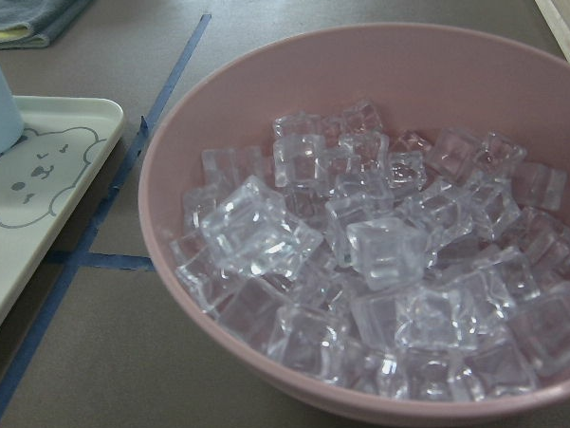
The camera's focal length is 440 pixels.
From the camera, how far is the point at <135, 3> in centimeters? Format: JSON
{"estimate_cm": 51.4}
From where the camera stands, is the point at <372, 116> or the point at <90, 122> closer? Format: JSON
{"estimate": "point at <372, 116>"}
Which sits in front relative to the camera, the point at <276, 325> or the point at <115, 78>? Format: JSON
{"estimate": "point at <276, 325>"}
